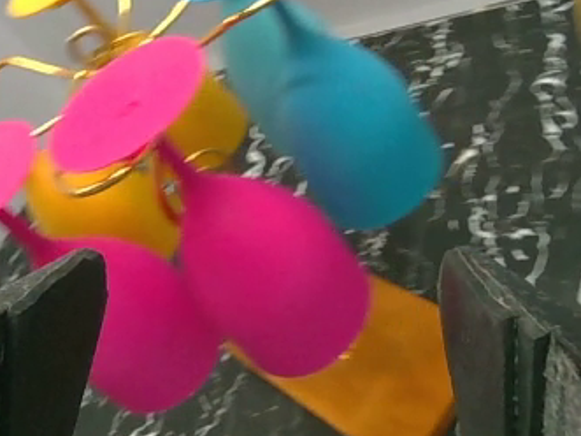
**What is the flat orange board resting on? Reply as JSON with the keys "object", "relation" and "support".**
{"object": "flat orange board", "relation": "on", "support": "dark surface with white veins"}

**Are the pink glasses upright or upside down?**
The pink glasses are upside down.

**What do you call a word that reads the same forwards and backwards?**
A word that reads the same both ways is called a palindrome.

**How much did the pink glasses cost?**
Can't tell from the photo.

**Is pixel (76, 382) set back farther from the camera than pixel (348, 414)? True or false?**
False.

